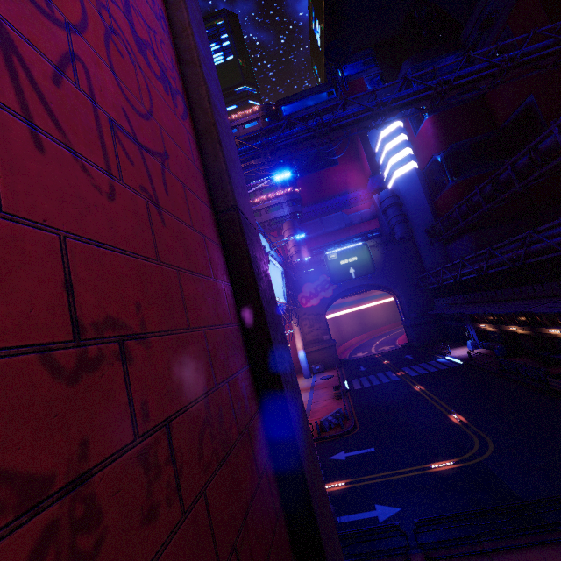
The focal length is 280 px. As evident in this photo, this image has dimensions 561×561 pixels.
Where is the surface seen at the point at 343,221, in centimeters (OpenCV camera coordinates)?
(1119, -1057, 5009)

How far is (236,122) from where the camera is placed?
64875mm

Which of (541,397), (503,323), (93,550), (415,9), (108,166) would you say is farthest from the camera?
(415,9)

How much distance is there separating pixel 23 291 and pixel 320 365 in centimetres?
4590

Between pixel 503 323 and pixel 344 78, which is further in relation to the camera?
pixel 344 78

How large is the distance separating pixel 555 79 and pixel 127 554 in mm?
44661

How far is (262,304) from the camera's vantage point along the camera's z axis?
3479 millimetres

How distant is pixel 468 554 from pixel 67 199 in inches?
555

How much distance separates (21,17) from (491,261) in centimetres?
3086

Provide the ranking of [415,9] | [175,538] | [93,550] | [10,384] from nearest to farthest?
[10,384], [93,550], [175,538], [415,9]

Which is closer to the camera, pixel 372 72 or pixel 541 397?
pixel 541 397

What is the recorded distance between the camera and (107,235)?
1.55 metres

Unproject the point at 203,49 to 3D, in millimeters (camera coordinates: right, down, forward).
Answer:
(-1253, -3773, 4582)

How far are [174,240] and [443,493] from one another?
16165mm

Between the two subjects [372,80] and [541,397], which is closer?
[541,397]

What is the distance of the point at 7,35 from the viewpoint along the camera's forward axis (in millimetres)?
1270

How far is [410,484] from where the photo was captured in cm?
1356

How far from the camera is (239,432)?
2.52 metres

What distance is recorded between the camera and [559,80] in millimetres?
27875

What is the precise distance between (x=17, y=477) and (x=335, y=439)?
2295cm

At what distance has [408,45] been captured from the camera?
68.1 metres

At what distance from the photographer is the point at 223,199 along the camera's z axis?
3.69 metres

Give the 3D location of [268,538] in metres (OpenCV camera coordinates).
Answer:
(-0.11, 2.29, 2.49)
